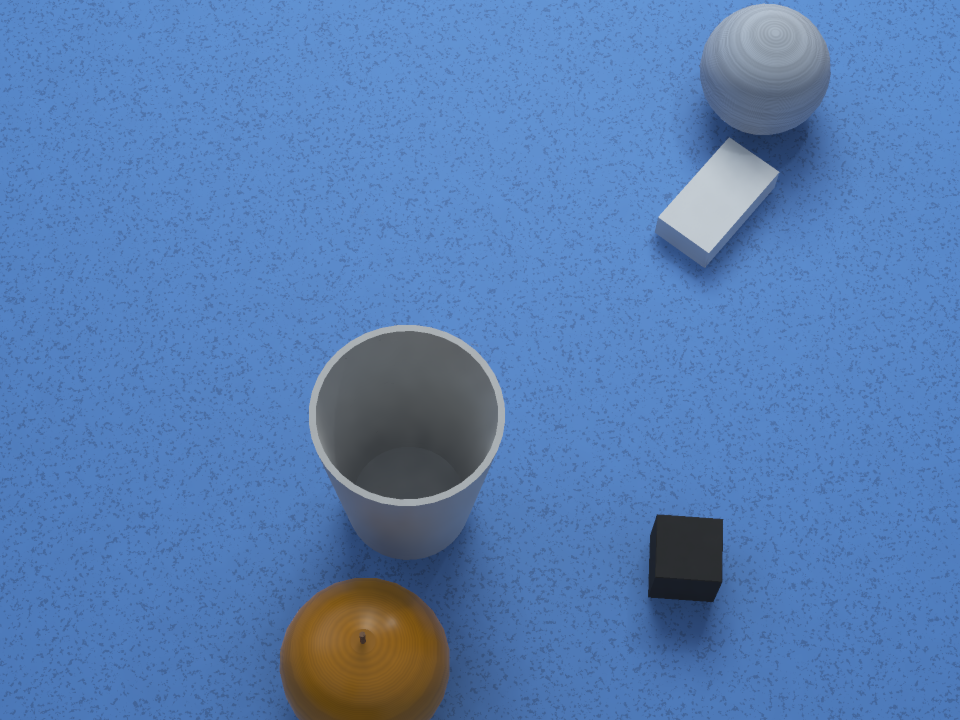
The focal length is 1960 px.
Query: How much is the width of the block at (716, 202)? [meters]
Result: approximately 0.034 meters
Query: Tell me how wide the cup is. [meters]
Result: approximately 0.083 meters
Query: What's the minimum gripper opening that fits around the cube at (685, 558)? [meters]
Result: approximately 0.033 meters
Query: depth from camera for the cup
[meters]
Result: approximately 0.939 meters
